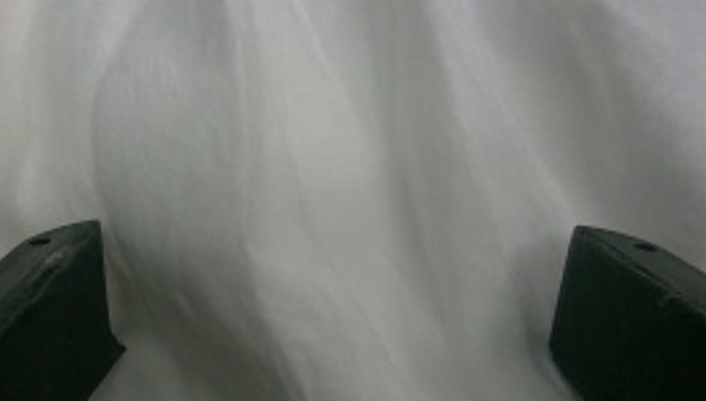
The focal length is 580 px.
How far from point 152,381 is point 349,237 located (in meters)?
0.047

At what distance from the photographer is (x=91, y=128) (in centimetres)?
11.8

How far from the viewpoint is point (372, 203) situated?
123mm

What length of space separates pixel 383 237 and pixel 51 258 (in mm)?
64

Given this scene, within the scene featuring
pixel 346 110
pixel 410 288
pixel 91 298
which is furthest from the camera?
pixel 346 110

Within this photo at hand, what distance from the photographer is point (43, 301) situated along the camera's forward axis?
0.072 metres

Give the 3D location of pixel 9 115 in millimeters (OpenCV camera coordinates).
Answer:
(-79, -20, 124)

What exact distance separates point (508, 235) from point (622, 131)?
0.039 meters

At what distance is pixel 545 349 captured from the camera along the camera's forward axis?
0.107 meters

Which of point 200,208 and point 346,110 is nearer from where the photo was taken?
point 200,208

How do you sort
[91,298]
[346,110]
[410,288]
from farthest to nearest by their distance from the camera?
[346,110] > [410,288] > [91,298]

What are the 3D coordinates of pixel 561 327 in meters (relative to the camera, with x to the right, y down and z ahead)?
(0.035, 0.022, 0.103)

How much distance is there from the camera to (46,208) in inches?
4.37

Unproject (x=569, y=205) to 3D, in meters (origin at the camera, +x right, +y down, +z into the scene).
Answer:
(0.045, 0.001, 0.128)

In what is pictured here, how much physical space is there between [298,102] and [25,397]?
8.8cm

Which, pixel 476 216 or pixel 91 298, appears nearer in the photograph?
pixel 91 298

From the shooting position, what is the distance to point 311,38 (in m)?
0.148

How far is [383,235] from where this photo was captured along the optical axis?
0.392ft

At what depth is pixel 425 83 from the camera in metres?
0.136

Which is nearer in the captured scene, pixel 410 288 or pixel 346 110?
pixel 410 288

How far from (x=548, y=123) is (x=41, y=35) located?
0.124 metres

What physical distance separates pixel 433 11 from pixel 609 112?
46 millimetres

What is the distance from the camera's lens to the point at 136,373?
10.0 centimetres
